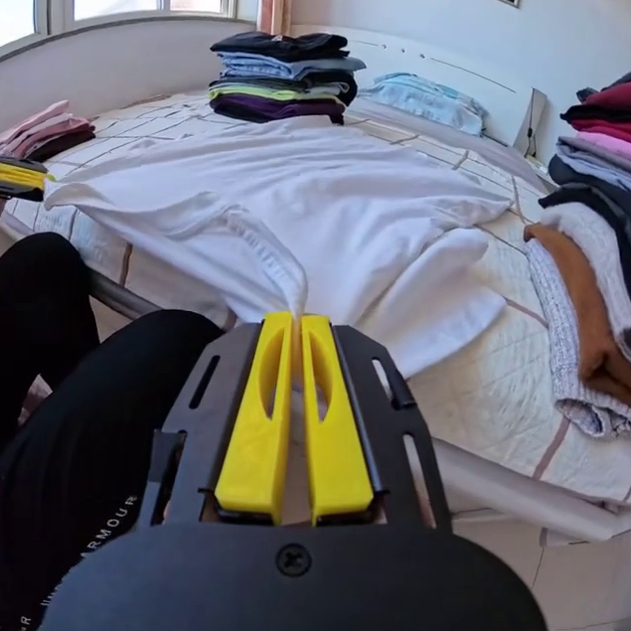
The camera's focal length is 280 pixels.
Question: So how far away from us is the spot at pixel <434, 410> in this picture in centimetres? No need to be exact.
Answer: about 24 centimetres

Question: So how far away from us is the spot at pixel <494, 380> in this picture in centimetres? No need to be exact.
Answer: about 24 centimetres

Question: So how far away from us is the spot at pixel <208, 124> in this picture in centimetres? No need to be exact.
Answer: about 65 centimetres

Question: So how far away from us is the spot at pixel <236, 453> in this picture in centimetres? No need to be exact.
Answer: about 6 centimetres

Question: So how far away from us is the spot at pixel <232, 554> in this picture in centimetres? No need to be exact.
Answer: about 4 centimetres

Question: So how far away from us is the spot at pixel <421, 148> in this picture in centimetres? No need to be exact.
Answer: about 73 centimetres

